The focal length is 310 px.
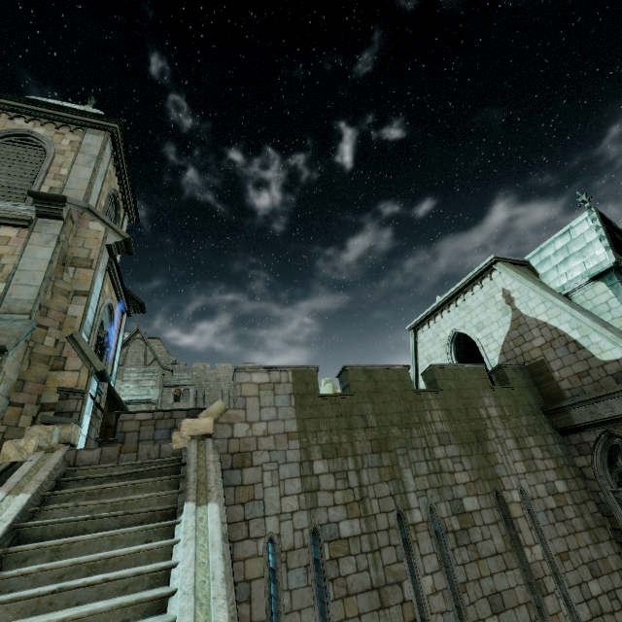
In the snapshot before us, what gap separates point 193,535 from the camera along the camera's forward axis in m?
4.42

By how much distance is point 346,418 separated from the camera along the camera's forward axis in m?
8.47

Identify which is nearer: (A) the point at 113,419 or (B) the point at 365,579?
(B) the point at 365,579

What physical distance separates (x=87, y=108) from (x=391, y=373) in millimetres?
18974

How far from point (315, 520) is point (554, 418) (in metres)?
9.06

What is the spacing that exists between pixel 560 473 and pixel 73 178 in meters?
19.3

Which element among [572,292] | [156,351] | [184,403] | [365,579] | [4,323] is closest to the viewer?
[365,579]

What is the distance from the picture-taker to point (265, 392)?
814cm

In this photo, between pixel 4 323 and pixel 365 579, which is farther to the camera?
pixel 4 323

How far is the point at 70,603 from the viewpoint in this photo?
3.65m

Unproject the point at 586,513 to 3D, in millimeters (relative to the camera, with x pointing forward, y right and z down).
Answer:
(9336, 8271, 6083)

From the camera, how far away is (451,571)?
736cm

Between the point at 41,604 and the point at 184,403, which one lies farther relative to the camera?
the point at 184,403

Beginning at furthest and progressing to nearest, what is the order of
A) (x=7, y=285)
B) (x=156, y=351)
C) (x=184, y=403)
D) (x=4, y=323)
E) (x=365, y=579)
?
(x=156, y=351) → (x=184, y=403) → (x=7, y=285) → (x=4, y=323) → (x=365, y=579)

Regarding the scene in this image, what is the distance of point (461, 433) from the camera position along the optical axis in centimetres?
938

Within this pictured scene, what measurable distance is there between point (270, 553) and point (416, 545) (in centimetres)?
344

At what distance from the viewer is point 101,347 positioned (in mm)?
11453

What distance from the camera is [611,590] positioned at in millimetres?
8344

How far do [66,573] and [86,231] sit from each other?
9765 mm

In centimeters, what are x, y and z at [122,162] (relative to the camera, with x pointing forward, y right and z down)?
(1441, -871, -687)

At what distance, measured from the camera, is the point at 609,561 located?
877 cm

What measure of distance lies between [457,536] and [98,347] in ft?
40.3

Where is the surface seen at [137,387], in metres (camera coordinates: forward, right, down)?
(35.34, -19.72, 8.67)
